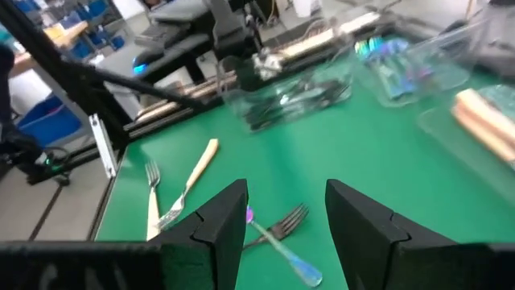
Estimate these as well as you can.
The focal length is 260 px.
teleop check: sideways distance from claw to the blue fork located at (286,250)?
2.2 cm to the right.
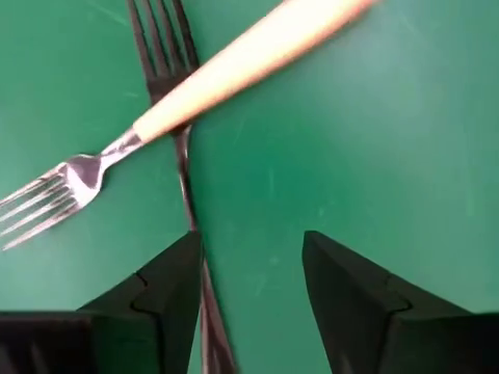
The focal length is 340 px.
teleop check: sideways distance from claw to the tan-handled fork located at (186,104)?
2.5 cm to the left.
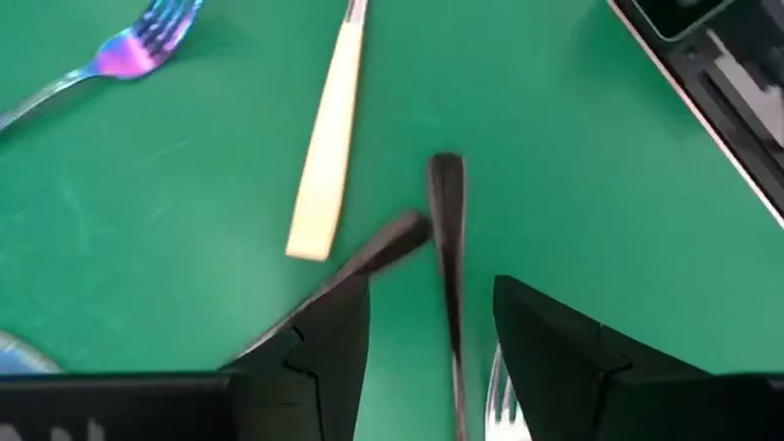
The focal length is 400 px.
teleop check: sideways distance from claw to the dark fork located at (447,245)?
1.3 cm to the right.
